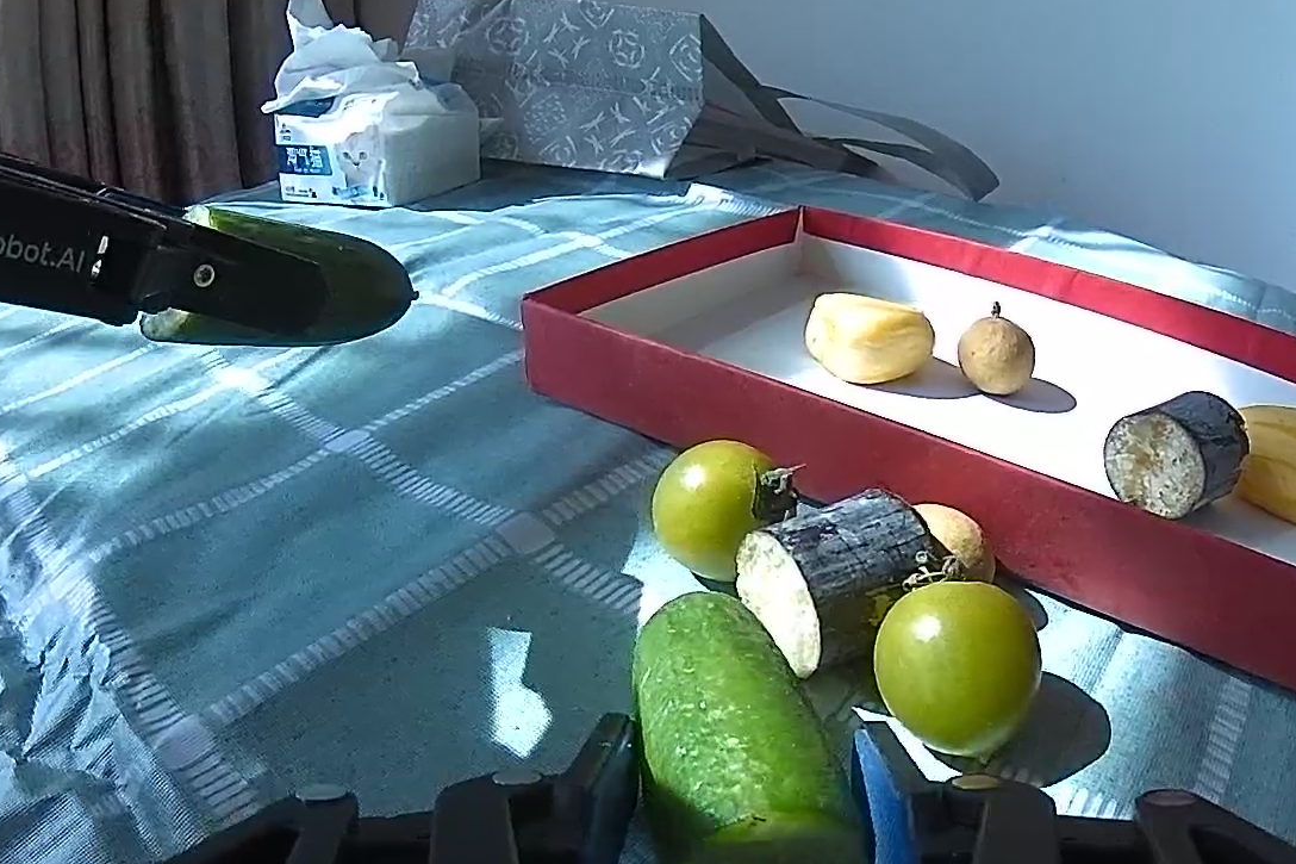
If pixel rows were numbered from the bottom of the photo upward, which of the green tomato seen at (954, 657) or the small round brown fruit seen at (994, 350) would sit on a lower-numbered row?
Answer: The green tomato
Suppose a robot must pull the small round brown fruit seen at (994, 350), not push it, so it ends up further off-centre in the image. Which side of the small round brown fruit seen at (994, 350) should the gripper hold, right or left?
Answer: Right
